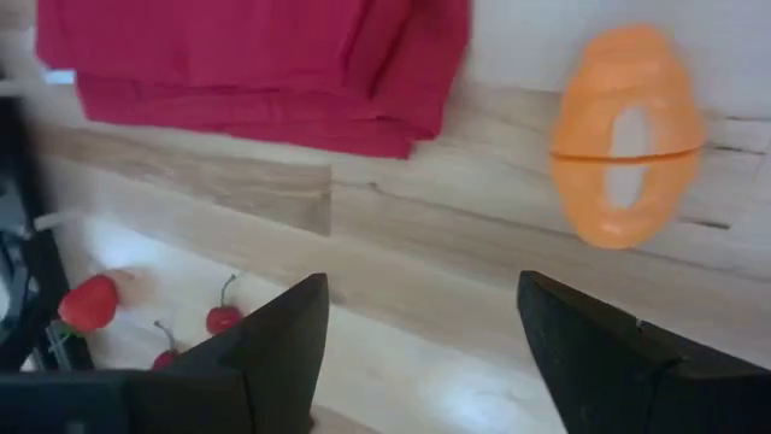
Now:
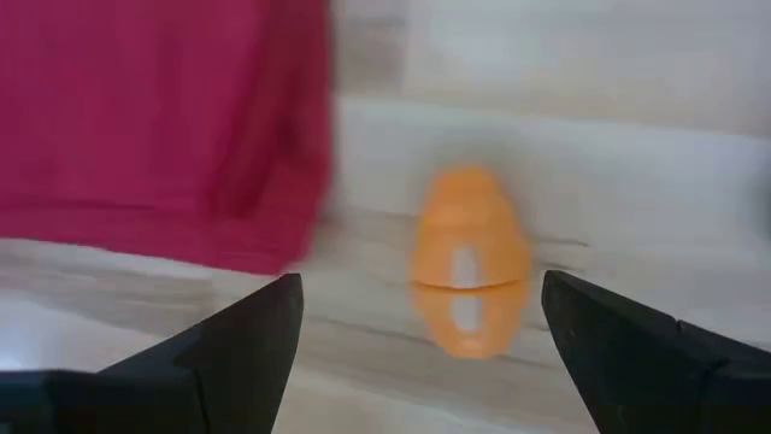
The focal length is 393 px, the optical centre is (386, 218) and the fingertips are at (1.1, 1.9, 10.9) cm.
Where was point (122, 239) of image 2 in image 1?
[243, 124]
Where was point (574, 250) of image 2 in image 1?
[763, 129]
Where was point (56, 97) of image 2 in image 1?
out of view
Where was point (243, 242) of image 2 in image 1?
[373, 124]
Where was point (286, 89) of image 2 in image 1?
out of view
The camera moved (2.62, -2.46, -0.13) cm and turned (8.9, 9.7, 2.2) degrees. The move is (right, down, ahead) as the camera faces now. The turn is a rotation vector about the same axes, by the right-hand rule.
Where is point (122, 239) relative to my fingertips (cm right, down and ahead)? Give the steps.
Match in image 1: (243, 124)
Lens distortion: small
With the camera's turn undone = (243, 124) rotated by (-8.9, -9.7, -2.2) degrees = (164, 189)
Disparity in y = 189 − 239 = -50 px
Pixels from centre = 189 − 218 = -29 px
Depth = (focal length × move down − pixels from centre × move ahead) ÷ disparity = (393 × (-2.46) − (-29) × (-0.13)) ÷ (-50) = (-966.78 − 3.77) ÷ (-50) = -970.55 ÷ (-50) = 19.4 cm
Right of the camera ≈ -13.2 cm
Down from the camera ≈ 1.0 cm
From the fingertips = (right, down, depth) − fingertips = (-13.2, 1.0, 19.4) − (1.1, 1.9, 10.9) = (-14.3, -0.9, 8.5) cm
Between the fingers? no
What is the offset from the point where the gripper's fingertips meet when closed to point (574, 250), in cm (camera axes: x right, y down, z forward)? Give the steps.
Match in image 1: (763, 129)
Lens distortion: small
With the camera's turn undone = (763, 129) rotated by (-8.9, -9.7, -2.2) degrees = (644, 188)
Disparity in x = 644 − 574 = 70 px
Pixels from centre = 644 − 386 = 258 px
Depth = (focal length × move right − pixels from centre × move ahead) ÷ disparity = (393 × 2.62 − 258 × (-0.13)) ÷ 70 = (1029.66 − (-33.54)) ÷ 70 = 1063.2 ÷ 70 = 15.2 cm
Right of the camera = (x − centre x) × depth ÷ focal length = (574 − 386) × 15.2 ÷ 393 = 7.3 cm
Down from the camera = (y − centre y) × depth ÷ focal length = (250 − 218) × 15.2 ÷ 393 = 1.2 cm
From the fingertips = (right, down, depth) − fingertips = (7.3, 1.2, 15.2) − (1.1, 1.9, 10.9) = (6.2, -0.7, 4.3) cm
Between the fingers? no
